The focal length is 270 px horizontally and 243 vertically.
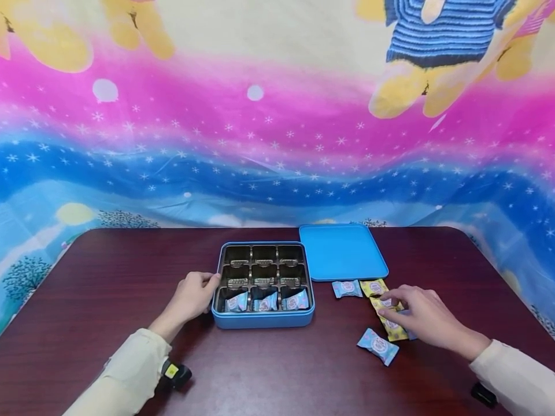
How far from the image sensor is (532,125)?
0.546 m

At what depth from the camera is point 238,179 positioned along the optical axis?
0.576 meters

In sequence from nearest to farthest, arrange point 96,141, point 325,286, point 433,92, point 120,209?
point 433,92 < point 96,141 < point 325,286 < point 120,209

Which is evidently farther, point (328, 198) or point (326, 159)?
point (328, 198)

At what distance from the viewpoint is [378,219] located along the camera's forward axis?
0.722 m

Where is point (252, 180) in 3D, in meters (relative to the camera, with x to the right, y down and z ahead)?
(-0.053, -0.065, 0.574)

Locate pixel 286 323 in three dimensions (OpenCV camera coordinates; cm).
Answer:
(1.6, 23.1, 49.0)

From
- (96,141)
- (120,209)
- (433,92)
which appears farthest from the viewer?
(120,209)

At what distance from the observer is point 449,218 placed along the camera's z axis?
0.724 meters

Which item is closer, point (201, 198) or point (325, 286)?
point (325, 286)

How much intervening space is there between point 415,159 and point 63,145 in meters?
0.730

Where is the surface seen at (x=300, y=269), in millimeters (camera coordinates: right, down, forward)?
(49, 145, 575)

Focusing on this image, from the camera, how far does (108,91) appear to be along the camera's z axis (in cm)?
45.6

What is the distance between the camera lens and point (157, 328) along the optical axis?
0.391 metres

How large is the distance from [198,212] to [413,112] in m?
0.507

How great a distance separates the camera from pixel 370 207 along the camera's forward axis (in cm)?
70.9

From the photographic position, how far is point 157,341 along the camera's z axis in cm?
38.0

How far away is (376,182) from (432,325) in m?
0.345

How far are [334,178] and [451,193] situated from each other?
310 millimetres

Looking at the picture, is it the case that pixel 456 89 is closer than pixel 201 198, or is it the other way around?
pixel 456 89

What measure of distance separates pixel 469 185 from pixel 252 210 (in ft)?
1.716

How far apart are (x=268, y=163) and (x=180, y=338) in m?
0.392

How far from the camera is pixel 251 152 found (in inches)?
20.59
